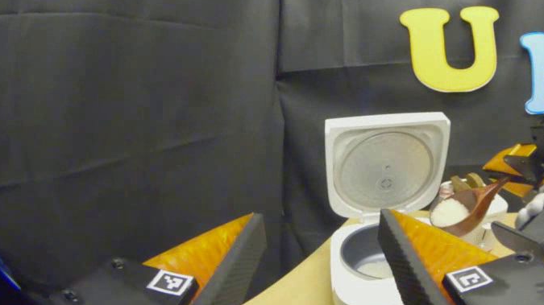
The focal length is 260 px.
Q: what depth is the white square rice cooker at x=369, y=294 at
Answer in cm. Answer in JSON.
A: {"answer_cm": 32.1}
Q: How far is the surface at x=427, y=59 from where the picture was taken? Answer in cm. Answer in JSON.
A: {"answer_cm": 70.8}
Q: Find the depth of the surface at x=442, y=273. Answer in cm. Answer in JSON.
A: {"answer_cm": 7.4}
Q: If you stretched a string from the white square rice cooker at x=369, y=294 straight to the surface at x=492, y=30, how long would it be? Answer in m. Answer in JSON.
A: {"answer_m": 0.927}
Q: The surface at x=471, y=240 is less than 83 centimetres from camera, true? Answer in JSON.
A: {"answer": true}
